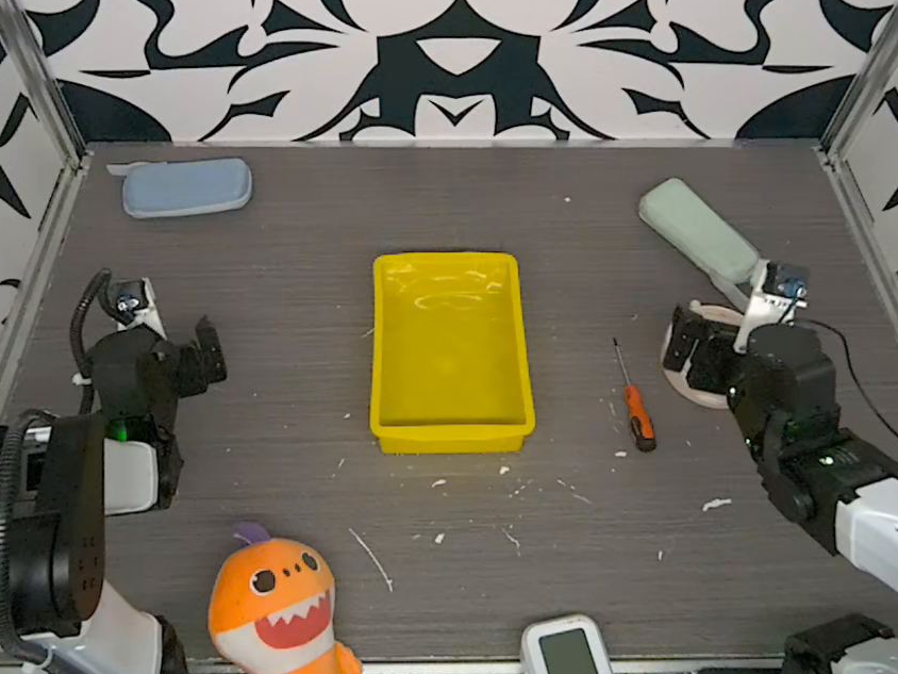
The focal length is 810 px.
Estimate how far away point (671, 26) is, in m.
1.128
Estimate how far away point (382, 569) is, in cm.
84.2
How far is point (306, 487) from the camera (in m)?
0.907
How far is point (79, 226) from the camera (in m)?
1.193
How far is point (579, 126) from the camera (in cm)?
125.8
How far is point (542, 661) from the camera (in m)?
0.745
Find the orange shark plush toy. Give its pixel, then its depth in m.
(271, 607), 0.735 m
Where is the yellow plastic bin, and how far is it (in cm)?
(450, 370), 100.4 cm
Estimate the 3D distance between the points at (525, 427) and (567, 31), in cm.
56.5
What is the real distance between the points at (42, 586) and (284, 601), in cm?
33.3
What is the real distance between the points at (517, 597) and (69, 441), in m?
0.514
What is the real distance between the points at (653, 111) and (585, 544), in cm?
66.9
